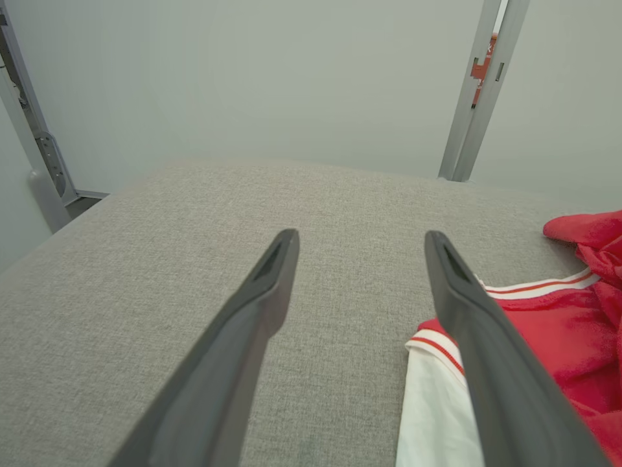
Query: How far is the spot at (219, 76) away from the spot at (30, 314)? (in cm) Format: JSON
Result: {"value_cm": 61.0}
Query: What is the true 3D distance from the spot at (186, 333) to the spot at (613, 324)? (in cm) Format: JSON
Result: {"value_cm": 30.0}
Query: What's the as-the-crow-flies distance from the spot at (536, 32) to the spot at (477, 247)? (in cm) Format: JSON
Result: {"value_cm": 53.6}
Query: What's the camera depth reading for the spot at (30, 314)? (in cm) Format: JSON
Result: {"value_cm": 23.7}
